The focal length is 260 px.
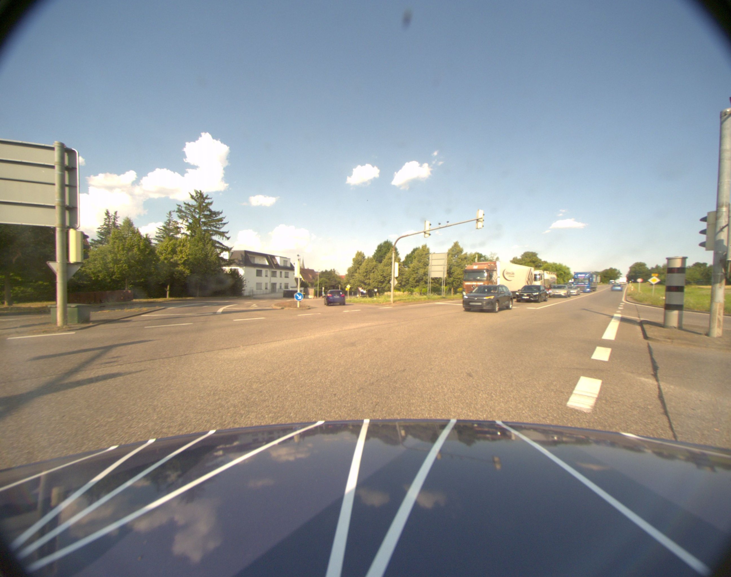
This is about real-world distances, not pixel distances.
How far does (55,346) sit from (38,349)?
329 mm

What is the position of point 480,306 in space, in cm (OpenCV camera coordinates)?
(657, 86, 1486)

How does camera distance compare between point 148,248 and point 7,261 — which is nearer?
point 7,261

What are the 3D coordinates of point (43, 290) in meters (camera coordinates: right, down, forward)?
(-30.07, -0.08, 23.85)

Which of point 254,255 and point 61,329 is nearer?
point 61,329

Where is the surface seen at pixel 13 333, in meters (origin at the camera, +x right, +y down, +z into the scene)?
(-11.81, 1.41, 8.59)

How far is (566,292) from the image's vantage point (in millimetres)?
30942

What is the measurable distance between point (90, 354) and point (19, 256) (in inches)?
579

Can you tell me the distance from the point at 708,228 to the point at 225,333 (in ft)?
49.1

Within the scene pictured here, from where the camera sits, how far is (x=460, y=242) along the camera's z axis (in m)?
45.3

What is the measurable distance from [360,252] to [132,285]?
128 feet

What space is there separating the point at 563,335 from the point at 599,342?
3.70 ft

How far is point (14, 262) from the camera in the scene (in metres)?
13.8

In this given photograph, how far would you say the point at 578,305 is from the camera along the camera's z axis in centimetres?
2134

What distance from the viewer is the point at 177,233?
4205cm

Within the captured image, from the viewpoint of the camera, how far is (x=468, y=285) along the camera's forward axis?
80.1 ft

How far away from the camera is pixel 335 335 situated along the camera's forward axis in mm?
8587

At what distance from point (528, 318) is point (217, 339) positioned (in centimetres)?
1407

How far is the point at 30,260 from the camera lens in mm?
15777

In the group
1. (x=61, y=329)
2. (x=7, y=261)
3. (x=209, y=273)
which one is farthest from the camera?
(x=209, y=273)

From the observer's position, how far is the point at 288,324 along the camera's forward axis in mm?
11074

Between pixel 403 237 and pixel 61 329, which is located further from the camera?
pixel 403 237

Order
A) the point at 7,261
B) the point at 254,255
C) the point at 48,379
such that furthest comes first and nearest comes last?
the point at 254,255 → the point at 7,261 → the point at 48,379
